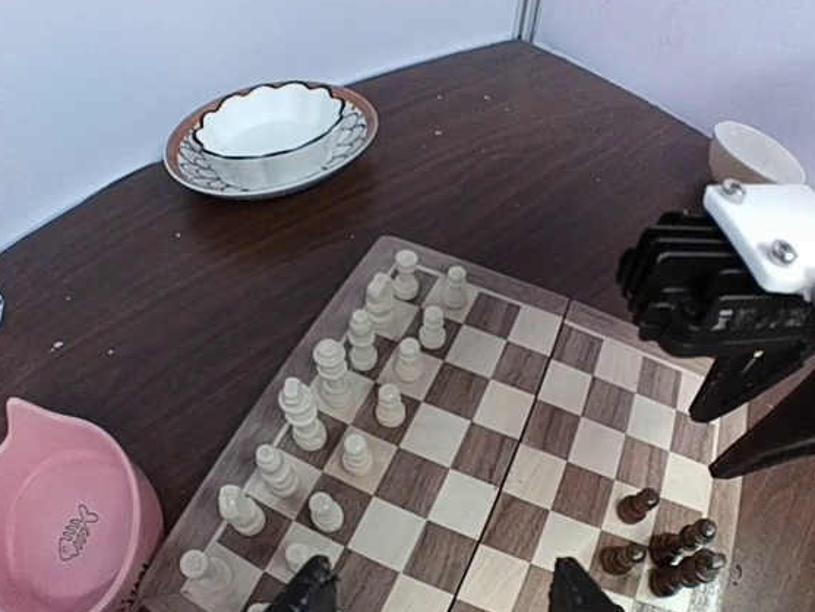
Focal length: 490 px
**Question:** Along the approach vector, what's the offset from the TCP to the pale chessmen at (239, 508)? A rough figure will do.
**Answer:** Approximately 0.08 m.

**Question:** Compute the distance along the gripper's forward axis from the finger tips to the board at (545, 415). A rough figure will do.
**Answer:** Approximately 0.17 m.

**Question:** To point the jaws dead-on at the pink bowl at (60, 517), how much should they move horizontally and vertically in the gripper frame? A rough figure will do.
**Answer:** Left by 0.23 m, then down by 0.11 m.

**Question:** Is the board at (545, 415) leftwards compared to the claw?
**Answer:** No.

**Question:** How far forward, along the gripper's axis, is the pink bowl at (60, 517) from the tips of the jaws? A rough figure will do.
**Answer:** Approximately 0.09 m.

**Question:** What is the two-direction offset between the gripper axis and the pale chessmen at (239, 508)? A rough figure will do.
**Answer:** Left by 0.09 m, then down by 0.07 m.

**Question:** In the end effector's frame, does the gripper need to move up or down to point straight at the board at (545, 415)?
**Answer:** Down.

